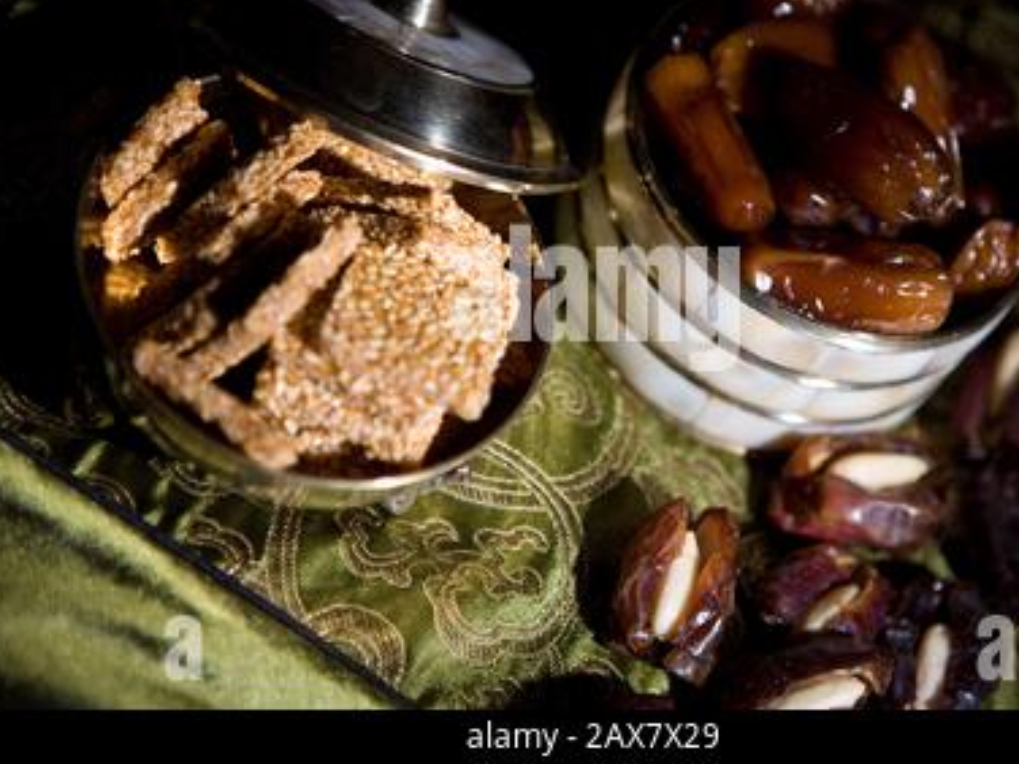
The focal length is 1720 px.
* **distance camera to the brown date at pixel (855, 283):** 34.6 cm
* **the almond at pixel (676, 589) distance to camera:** 34.1 cm
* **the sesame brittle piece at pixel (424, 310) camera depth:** 31.6 cm
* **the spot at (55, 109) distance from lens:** 37.3 cm
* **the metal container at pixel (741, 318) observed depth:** 35.2 cm
